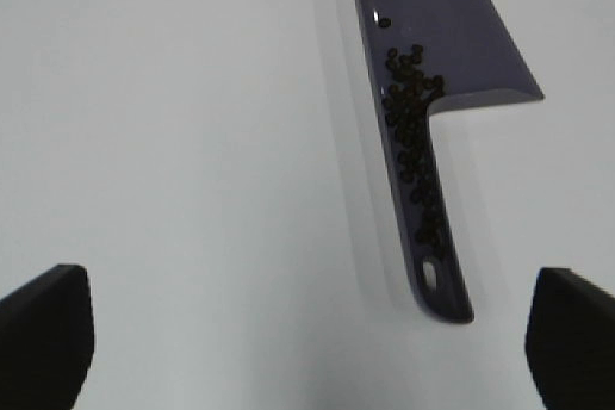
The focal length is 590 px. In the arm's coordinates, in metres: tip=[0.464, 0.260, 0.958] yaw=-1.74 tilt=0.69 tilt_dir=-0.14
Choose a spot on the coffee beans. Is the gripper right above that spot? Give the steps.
Coffee beans: pixel (412, 125)
Spot straight below the gripper: (312, 339)
Error right in the image: about 0.065 m
Error up in the image: about 0.136 m
Image right, in the arm's axes = (cos(yaw), sin(yaw)) = (cos(-1.74), sin(-1.74)) = (-0.168, -0.986)
Image up, in the arm's axes = (-sin(yaw), cos(yaw)) = (0.986, -0.168)
Move = error right * image right + error up * image up = 0.065 * (-0.168, -0.986) + 0.136 * (0.986, -0.168) = (0.123, -0.087) m
New position = tip + move = (0.464, 0.260) + (0.123, -0.087) = (0.587, 0.173) m
Distance to move = sqrt(0.123^2 + (-0.087)^2) = 0.151 m
Lined up (within 0.02 m)? 0.151 >= 0.02, so no
